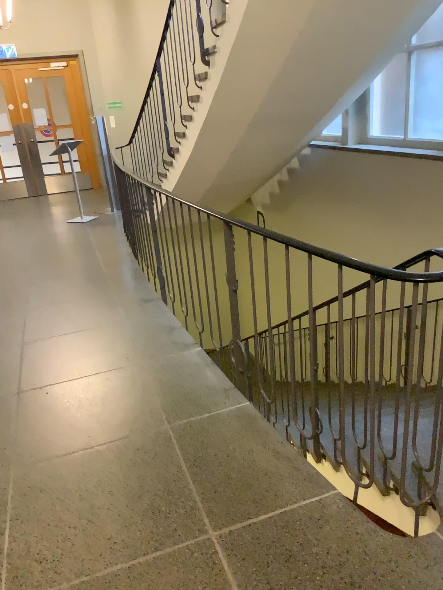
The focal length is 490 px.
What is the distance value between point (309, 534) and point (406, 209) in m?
3.68

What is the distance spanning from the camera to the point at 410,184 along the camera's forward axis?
4520 millimetres

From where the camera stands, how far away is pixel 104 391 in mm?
2615

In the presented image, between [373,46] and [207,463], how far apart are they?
3.24 metres

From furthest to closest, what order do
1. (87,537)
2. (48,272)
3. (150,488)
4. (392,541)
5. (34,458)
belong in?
(48,272) → (34,458) → (150,488) → (87,537) → (392,541)

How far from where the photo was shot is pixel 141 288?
13.4 ft

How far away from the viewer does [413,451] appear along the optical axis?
176cm

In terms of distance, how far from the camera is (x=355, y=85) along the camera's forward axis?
4156 mm

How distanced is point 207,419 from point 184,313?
3.21 ft

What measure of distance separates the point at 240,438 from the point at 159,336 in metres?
1.20

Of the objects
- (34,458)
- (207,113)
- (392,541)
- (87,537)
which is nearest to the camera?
(392,541)

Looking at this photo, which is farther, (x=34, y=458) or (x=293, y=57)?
(x=293, y=57)

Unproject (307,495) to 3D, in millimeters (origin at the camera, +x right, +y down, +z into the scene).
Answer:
(319, 766, 1810)

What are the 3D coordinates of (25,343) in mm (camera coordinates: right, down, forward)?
(-1307, 368, 3283)

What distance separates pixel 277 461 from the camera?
2.00 metres

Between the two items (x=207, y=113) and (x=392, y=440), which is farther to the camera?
(x=207, y=113)

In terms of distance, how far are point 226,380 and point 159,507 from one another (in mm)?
927

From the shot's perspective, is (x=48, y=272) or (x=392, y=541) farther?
(x=48, y=272)

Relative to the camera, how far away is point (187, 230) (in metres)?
2.91

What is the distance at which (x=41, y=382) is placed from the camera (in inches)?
109

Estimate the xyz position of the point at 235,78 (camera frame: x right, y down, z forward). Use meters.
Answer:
(0.12, -1.65, 3.83)

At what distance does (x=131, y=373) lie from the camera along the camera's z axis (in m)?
2.78

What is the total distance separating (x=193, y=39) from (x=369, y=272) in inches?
138
